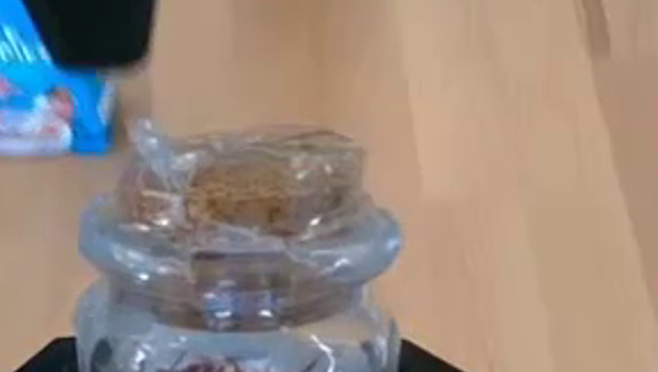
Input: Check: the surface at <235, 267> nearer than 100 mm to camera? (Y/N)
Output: Y
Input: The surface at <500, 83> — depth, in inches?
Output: It's roughly 17.0 in from the lens.
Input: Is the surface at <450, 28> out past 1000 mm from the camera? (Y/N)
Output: N
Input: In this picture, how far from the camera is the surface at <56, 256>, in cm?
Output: 36.8 cm from the camera.
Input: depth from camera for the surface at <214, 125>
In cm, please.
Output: 41.2 cm.
